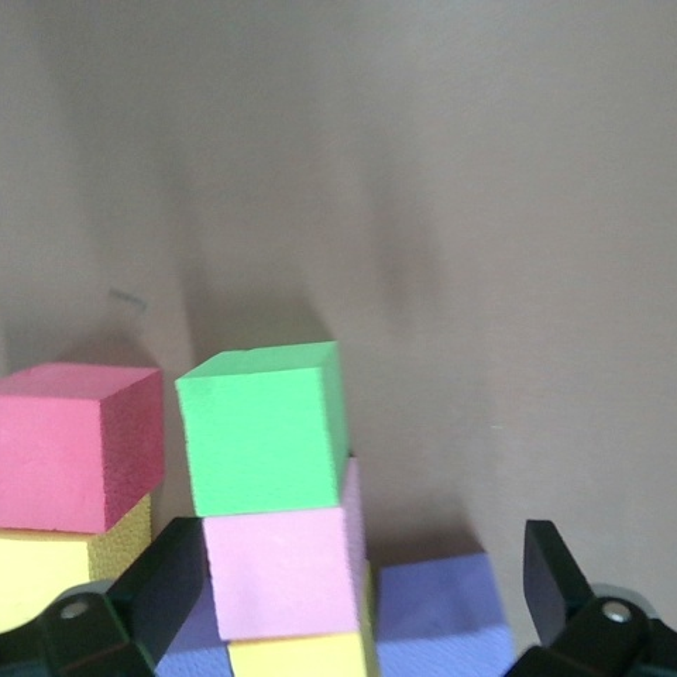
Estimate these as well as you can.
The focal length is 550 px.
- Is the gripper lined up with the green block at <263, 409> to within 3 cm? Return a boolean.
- False
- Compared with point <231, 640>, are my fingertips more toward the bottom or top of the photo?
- Top.
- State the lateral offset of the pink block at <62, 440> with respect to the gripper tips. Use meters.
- Left by 0.128 m.
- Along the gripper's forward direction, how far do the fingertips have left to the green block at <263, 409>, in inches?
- 2.3 in.
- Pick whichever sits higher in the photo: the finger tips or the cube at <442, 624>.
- The finger tips.
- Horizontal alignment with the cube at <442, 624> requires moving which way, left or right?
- Right.
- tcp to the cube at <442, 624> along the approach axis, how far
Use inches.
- 3.0 in.
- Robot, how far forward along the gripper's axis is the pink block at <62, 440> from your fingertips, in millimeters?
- 60 mm.
